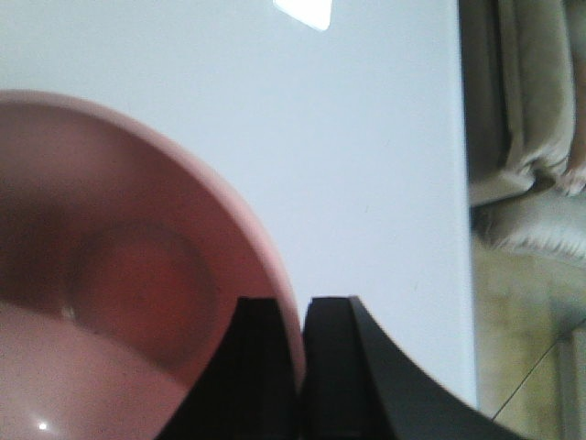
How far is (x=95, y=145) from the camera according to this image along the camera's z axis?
140 mm

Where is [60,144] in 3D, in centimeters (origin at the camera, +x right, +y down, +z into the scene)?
(-7.0, -2.0, 13.8)

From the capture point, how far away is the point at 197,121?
361 millimetres

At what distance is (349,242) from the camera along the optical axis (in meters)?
0.436

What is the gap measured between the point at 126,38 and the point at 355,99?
238 mm

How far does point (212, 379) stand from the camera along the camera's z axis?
8.2 centimetres

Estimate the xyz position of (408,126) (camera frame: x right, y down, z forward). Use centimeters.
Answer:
(13.7, -9.5, 52.5)

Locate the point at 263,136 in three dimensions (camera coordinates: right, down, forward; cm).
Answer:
(-2.4, -6.4, 39.7)

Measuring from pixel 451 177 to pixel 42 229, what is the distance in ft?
1.615

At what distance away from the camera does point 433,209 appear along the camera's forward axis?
20.65 inches

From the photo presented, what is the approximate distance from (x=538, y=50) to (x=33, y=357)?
1.139 m

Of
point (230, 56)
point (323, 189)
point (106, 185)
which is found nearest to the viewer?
point (106, 185)

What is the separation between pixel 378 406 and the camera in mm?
74

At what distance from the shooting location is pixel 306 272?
1.308 feet

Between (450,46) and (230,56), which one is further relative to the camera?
(450,46)

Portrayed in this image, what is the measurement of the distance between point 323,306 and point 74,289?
109 millimetres

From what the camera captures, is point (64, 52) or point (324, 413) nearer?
point (324, 413)

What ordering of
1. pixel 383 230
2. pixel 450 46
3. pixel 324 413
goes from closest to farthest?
pixel 324 413 → pixel 383 230 → pixel 450 46

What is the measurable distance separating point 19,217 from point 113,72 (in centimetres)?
20.4

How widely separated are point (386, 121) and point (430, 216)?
120 mm

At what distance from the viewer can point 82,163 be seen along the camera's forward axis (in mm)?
145

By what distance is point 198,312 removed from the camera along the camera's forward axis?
0.171m

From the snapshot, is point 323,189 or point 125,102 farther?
point 323,189
